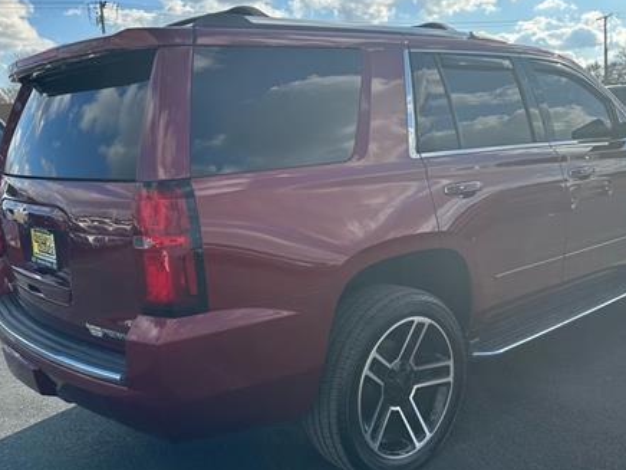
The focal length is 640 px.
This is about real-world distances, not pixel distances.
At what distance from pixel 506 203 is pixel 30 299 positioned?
2342 mm

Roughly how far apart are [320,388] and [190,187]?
101cm

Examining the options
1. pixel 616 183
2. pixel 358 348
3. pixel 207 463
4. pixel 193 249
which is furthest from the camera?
pixel 616 183

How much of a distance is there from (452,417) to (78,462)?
6.18ft

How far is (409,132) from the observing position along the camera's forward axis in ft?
9.57

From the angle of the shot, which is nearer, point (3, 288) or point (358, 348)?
point (358, 348)

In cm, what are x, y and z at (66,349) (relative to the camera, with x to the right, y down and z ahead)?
(-100, 47, 264)

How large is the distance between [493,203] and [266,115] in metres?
1.32

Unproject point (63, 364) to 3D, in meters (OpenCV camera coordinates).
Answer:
(-0.98, 0.51, 2.56)

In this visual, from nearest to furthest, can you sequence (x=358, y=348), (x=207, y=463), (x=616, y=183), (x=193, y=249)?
(x=193, y=249), (x=358, y=348), (x=207, y=463), (x=616, y=183)

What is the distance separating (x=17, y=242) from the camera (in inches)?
118

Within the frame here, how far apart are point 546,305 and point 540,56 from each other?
4.86 feet

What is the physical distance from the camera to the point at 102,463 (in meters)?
3.21

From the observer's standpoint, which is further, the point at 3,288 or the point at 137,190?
the point at 3,288

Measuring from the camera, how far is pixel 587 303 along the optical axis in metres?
3.88

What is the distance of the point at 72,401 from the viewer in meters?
2.65

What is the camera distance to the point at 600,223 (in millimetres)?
3911

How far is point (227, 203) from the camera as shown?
225 cm

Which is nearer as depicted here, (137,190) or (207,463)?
(137,190)

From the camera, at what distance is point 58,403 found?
3930 millimetres

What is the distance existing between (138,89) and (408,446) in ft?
6.31

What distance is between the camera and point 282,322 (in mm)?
2392

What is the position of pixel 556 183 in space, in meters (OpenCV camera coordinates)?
(1.37, -0.29, 3.54)
